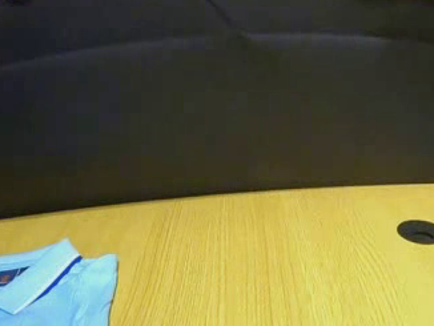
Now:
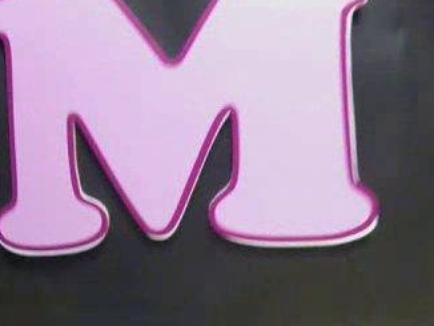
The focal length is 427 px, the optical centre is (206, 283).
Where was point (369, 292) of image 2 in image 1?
[218, 18]
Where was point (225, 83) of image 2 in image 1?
out of view
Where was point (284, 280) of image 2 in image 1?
[135, 17]
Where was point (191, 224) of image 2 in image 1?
out of view
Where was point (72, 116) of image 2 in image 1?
out of view
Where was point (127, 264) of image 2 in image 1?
[3, 33]
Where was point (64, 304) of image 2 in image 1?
out of view
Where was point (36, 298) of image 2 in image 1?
out of view
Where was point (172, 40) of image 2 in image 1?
out of view
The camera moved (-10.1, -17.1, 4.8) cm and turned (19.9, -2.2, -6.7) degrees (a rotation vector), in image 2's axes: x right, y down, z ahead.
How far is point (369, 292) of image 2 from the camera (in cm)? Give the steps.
In image 1: (218, 18)
Lens distortion: too large to triangulate
Estimated depth ≈ 39.0 cm
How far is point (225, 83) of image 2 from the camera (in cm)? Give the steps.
In image 1: out of view, so can't triangulate
Estimated depth ≈ 31.9 cm
